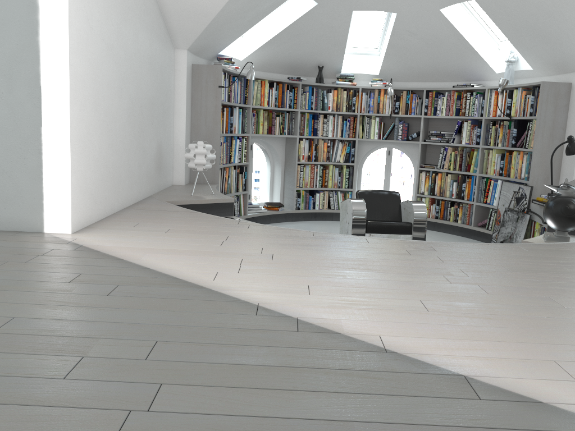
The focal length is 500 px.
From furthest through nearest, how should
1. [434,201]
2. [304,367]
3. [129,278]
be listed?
1. [434,201]
2. [129,278]
3. [304,367]

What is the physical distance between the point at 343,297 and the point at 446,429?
93 cm

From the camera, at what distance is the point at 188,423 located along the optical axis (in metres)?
1.17

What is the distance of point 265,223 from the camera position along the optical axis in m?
7.15

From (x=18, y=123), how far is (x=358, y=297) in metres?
2.21

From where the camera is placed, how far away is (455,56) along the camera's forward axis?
6.77m

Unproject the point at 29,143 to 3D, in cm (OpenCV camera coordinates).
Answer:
(-152, -33, 293)

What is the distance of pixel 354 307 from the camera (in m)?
1.99

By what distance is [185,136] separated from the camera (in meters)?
5.51

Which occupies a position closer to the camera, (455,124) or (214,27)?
(214,27)

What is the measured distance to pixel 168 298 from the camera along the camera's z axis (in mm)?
1984

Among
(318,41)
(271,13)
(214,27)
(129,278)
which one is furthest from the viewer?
(318,41)

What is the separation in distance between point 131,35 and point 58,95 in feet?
4.07

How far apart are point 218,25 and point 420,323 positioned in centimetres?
417

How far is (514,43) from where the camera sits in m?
5.90

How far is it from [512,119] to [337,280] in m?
4.84

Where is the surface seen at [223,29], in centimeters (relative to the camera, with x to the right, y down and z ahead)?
(-70, -186, 539)

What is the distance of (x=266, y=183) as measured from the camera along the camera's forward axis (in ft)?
58.8

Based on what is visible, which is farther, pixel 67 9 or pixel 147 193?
pixel 147 193

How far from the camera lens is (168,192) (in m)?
4.98

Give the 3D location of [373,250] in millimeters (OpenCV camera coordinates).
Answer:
(512, 296, 2975)

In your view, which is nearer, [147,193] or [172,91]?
[147,193]

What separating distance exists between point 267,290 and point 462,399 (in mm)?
986
